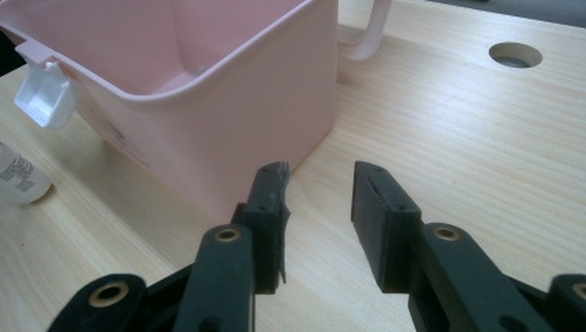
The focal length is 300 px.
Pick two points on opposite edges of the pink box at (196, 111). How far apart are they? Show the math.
True size ≈ 21.1 cm
Edges: (25, 111), (335, 111)
Apparent size = 335 - 25 = 310 px
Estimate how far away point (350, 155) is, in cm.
26.0
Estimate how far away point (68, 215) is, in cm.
25.4
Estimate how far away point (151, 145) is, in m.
0.170
